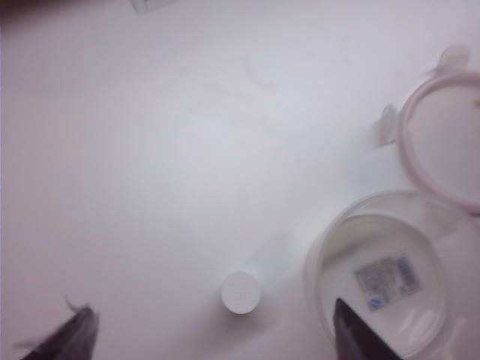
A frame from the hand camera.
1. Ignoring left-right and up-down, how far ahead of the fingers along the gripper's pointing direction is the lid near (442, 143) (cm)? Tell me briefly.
The lid near (442, 143) is 27.1 cm ahead.
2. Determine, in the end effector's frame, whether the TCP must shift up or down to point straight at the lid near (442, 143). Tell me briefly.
The gripper should go down.
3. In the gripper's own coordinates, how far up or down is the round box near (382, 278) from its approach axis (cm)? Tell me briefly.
Move the gripper 16.4 cm down.
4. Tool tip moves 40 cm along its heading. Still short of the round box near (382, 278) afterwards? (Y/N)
N
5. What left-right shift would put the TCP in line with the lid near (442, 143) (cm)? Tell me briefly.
Best guess: 21.3 cm to the right.
